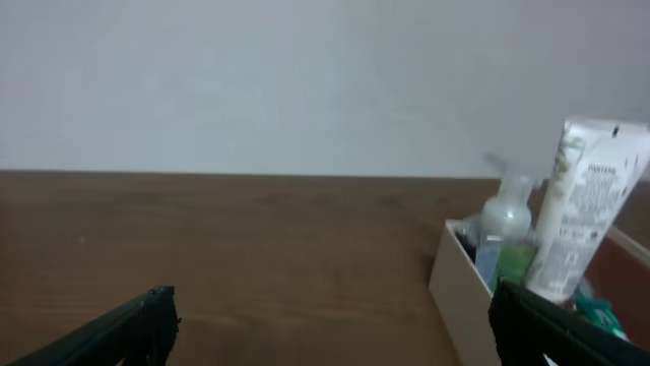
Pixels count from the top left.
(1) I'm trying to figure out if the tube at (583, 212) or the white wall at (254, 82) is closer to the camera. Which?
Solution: It looks like the tube is nearer.
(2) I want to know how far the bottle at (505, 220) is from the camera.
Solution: Roughly 30.2cm from the viewpoint.
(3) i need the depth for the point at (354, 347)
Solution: Maybe 31.1cm.
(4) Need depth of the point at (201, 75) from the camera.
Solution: I'd say 54.8cm.
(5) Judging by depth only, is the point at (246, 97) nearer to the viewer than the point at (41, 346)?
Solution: no
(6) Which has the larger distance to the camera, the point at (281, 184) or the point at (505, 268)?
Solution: Probably the point at (281, 184).
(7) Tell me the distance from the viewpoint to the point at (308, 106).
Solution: Roughly 58.5cm.
